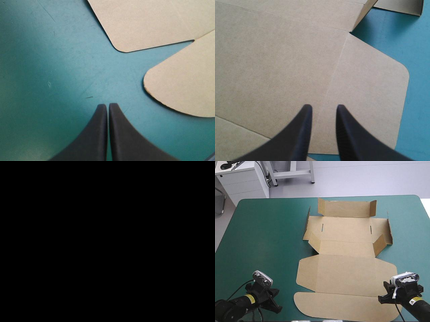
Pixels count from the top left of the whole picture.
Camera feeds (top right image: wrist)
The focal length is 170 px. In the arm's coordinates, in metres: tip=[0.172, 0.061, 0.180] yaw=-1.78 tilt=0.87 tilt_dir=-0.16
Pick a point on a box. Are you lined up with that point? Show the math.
Box: at (282, 60)
Where the gripper would land if lowered straight down: (327, 136)
Offset right in the image ≈ -0.071 m
Offset up in the image ≈ 0.115 m
Image right, in the arm's axes = (cos(yaw), sin(yaw)) = (cos(-1.78), sin(-1.78)) = (-0.208, -0.978)
Image up, in the arm's axes = (-sin(yaw), cos(yaw)) = (0.978, -0.208)
Move = offset right * image right + offset up * image up = -0.071 * (-0.208, -0.978) + 0.115 * (0.978, -0.208) = (0.127, 0.046) m
Target = tip + move = (0.172, 0.061) + (0.127, 0.046) = (0.299, 0.107) m
Length of the move = sqrt(0.127^2 + 0.046^2) = 0.135 m
Lined up (within 0.02 m)? 0.135 >= 0.02, so no
